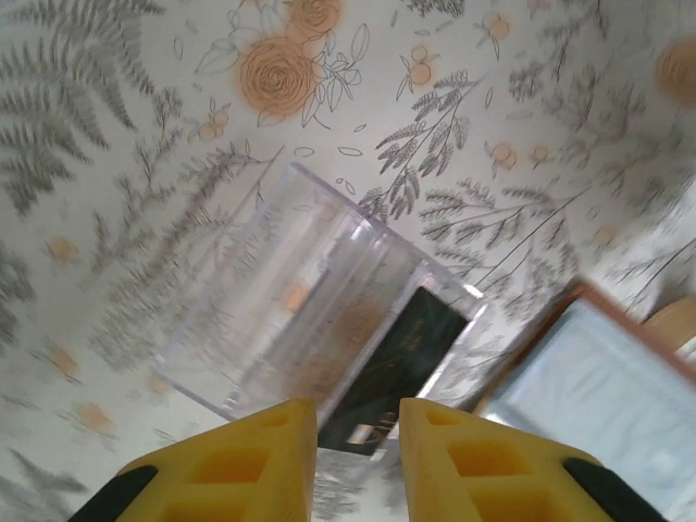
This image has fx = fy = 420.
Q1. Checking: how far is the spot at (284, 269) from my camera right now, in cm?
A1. Approximately 23 cm

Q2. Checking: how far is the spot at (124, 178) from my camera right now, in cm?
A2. Approximately 23 cm

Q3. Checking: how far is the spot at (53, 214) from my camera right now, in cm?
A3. Approximately 24 cm

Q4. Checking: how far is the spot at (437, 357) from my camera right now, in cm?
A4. Approximately 20 cm

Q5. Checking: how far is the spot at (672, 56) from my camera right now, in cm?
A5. Approximately 22 cm

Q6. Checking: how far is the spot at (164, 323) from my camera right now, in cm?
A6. Approximately 23 cm

